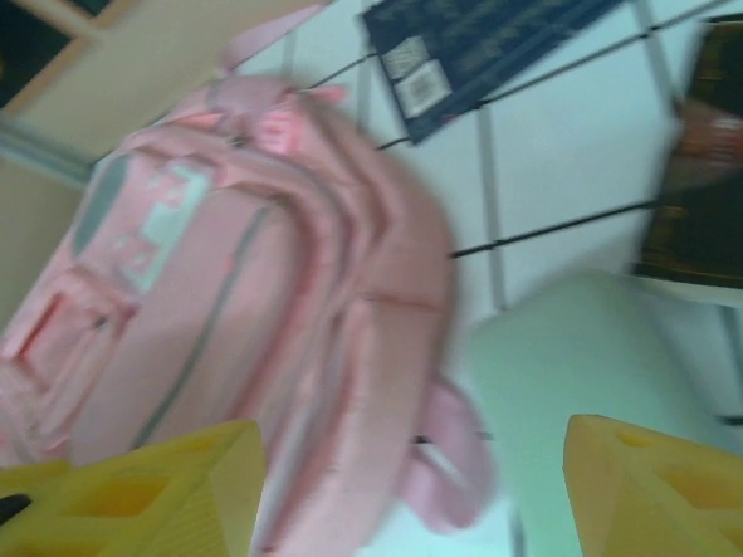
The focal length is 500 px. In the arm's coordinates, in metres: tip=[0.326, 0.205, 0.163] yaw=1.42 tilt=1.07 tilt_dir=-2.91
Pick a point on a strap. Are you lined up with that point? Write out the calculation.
Strap: at (448, 503)
Going straight down, the gripper lands at: (626, 482)
Offset right in the picture ~ -0.084 m
Offset up in the picture ~ -0.006 m
Picture right, in the arm's axes = (cos(yaw), sin(yaw)) = (cos(1.42), sin(1.42)) = (0.150, 0.989)
Picture up, in the arm's axes = (-sin(yaw), cos(yaw)) = (-0.989, 0.150)
Move = offset right * picture right + offset up * picture up = -0.084 * (0.150, 0.989) + (-0.006) * (-0.989, 0.150) = (-0.007, -0.084) m
Target = tip + move = (0.326, 0.205) + (-0.007, -0.084) = (0.319, 0.121) m
Distance to move = sqrt((-0.007)**2 + (-0.084)**2) = 0.084 m
Lined up (within 0.02 m)? 0.084 >= 0.02, so no
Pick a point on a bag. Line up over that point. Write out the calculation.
Bag: at (249, 267)
Going straight down, the gripper lands at: (626, 482)
Offset right in the picture ~ -0.176 m
Offset up in the picture ~ 0.126 m
Picture right, in the arm's axes = (cos(yaw), sin(yaw)) = (cos(1.42), sin(1.42)) = (0.150, 0.989)
Picture up, in the arm's axes = (-sin(yaw), cos(yaw)) = (-0.989, 0.150)
Move = offset right * picture right + offset up * picture up = -0.176 * (0.150, 0.989) + 0.126 * (-0.989, 0.150) = (-0.151, -0.155) m
Target = tip + move = (0.326, 0.205) + (-0.151, -0.155) = (0.175, 0.050) m
Distance to move = sqrt((-0.151)**2 + (-0.155)**2) = 0.216 m
Lined up already (within 0.02 m)? 0.216 >= 0.02, so no
